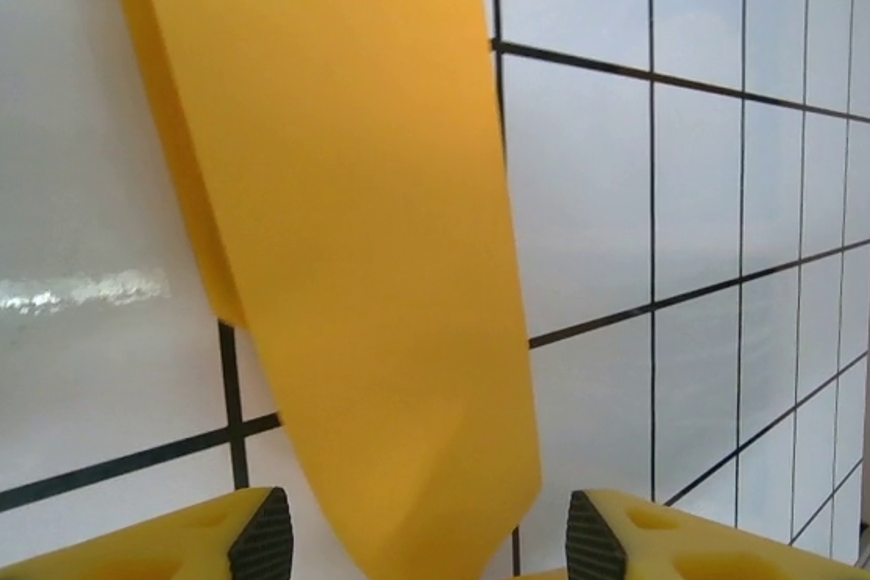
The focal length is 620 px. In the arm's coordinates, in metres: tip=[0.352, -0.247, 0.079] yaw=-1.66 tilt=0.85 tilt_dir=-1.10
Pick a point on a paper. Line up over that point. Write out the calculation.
Paper: at (375, 227)
Going straight down, the gripper lands at: (223, 427)
Offset right in the picture ≈ 0.042 m
Offset up in the picture ≈ 0.048 m
Picture right, in the arm's axes = (cos(yaw), sin(yaw)) = (cos(-1.66), sin(-1.66)) = (-0.089, -0.996)
Picture up, in the arm's axes = (-sin(yaw), cos(yaw)) = (0.996, -0.089)
Move = offset right * picture right + offset up * picture up = 0.042 * (-0.089, -0.996) + 0.048 * (0.996, -0.089) = (0.044, -0.046) m
Target = tip + move = (0.352, -0.247) + (0.044, -0.046) = (0.396, -0.293) m
Length of the move = sqrt(0.044^2 + (-0.046)^2) = 0.064 m
Lined up already (within 0.02 m)? 0.064 >= 0.02, so no
